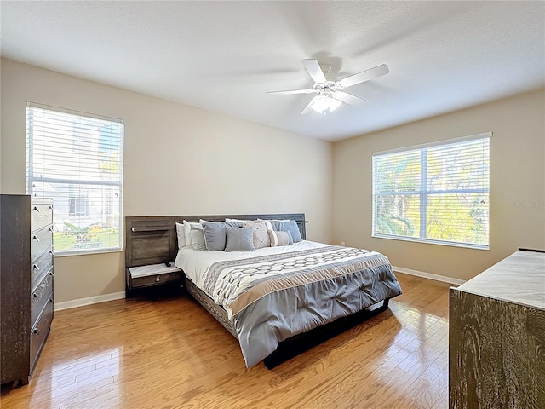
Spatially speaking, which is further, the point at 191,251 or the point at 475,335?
the point at 191,251

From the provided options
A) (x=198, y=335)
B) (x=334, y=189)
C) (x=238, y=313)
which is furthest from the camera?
(x=334, y=189)

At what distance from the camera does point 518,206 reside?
11.1 feet

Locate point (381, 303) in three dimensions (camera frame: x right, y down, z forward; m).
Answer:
(1.31, 1.18, 3.01)

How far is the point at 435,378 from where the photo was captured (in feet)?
5.92

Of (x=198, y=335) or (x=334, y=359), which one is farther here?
(x=198, y=335)

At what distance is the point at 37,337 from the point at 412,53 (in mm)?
3965

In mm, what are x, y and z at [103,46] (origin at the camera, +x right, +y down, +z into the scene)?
(-1573, -1470, 2348)

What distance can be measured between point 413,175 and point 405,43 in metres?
2.73

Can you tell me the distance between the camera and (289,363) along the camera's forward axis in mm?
1965

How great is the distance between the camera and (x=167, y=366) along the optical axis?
75.3 inches

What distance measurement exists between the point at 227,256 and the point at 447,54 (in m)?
3.04

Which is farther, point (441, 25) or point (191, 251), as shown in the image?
point (191, 251)

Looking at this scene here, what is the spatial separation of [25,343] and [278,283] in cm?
173

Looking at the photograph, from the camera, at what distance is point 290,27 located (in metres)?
2.08

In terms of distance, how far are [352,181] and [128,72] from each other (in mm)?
4350

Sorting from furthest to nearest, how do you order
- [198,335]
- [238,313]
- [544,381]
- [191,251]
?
[191,251], [198,335], [238,313], [544,381]

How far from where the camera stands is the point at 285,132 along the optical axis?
4988 millimetres

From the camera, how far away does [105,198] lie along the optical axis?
319 centimetres

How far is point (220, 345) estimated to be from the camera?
7.27ft

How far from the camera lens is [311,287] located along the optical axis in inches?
85.9

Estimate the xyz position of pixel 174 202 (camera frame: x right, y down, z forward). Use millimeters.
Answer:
(-1419, -31, 3672)

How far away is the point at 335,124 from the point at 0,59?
14.4 ft
